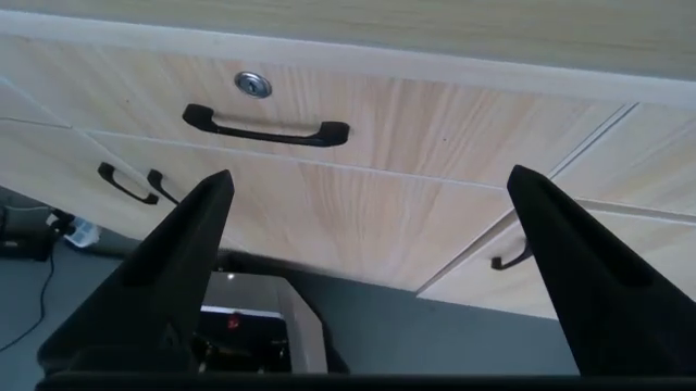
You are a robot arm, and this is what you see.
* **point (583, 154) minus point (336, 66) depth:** 2.3 inches
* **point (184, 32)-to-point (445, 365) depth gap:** 29.1 inches
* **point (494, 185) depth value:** 13.5 inches
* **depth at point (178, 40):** 8.4 inches
